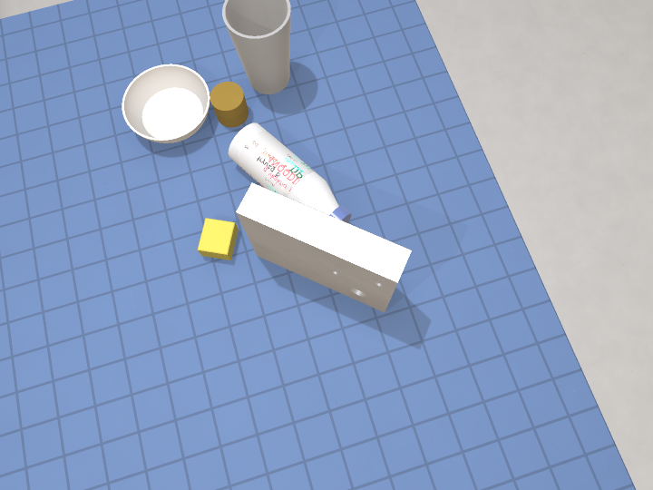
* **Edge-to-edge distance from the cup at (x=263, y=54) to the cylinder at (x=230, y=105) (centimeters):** 1.8cm
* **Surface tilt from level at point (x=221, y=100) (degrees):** 0°
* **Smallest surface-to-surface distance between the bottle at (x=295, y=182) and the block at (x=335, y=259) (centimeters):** 1.7cm
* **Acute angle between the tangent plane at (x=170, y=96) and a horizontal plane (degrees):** 0°
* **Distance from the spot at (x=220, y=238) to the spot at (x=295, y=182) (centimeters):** 9.6cm
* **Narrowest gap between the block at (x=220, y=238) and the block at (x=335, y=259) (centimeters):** 2.6cm
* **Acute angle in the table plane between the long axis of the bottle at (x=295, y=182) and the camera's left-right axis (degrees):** 43°
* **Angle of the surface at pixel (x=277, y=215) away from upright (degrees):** 90°
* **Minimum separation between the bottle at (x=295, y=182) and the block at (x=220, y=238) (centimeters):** 4.9cm
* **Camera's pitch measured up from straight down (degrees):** 18°
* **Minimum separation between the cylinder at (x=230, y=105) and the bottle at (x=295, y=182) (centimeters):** 3.0cm
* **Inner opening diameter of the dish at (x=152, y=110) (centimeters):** 9.3cm
